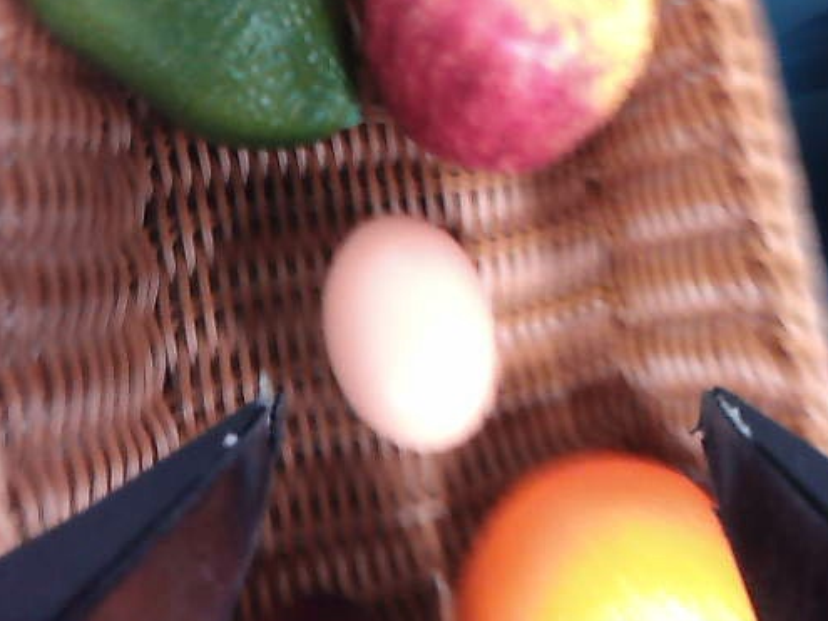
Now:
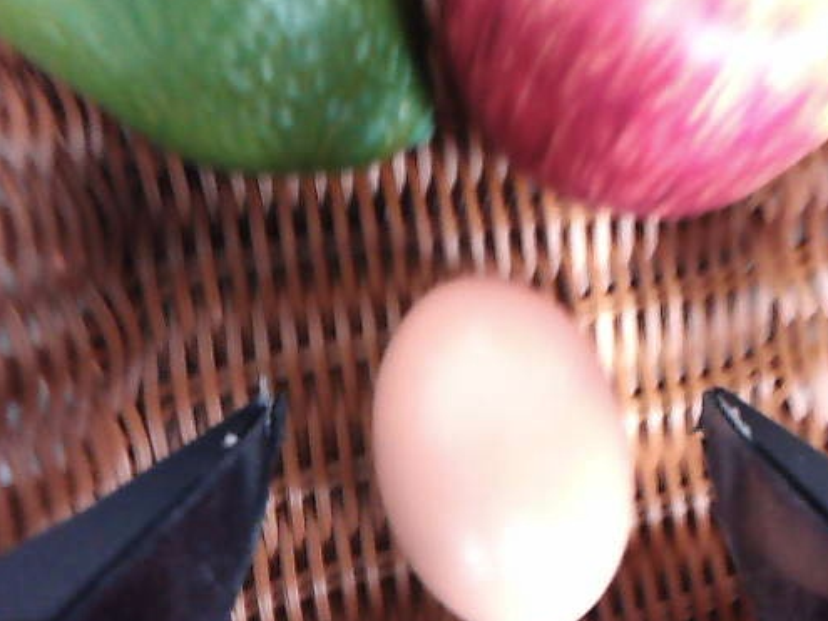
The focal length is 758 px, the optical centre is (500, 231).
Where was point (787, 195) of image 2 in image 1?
[604, 168]
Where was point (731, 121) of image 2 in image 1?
[530, 90]
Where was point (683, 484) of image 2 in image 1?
[546, 379]
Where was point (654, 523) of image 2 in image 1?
[527, 406]
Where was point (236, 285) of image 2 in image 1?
[224, 232]
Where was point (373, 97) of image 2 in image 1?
[320, 89]
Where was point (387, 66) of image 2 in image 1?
[328, 68]
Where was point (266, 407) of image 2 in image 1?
on the gripper
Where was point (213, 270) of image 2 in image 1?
[208, 221]
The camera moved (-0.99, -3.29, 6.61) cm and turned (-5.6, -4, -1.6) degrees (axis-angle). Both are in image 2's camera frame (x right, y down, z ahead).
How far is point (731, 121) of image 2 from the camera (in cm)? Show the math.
In image 1: (530, 90)
Lens distortion: small
Without the rotation = (530, 90) rotated by (5.6, 4, 1.6) degrees = (590, 12)
Disparity in x = 590 - 731 = -141 px
Pixels from centre = 590 - 500 = 90 px
Depth = (focal length * move right - pixels from centre * move ahead) / disparity = (758 * (-0.99) - 90 * 6.61) / (-141) = (-750.42 - 594.9) / (-141) = -1345.32 / (-141) = 9.5 cm
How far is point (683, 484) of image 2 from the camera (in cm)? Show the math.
In image 1: (546, 379)
Lens distortion: small
Without the rotation = (546, 379) rotated by (5.6, 4, 1.6) degrees = (595, 306)
Disparity in y = 306 - 484 = -178 px
Pixels from centre = 306 - 231 = 75 px
Depth = (focal length * move down - pixels from centre * move ahead) / disparity = (758 * (-3.29) - 75 * 6.61) / (-178) = (-2493.82 - 495.75) / (-178) = -2989.57 / (-178) = 16.8 cm
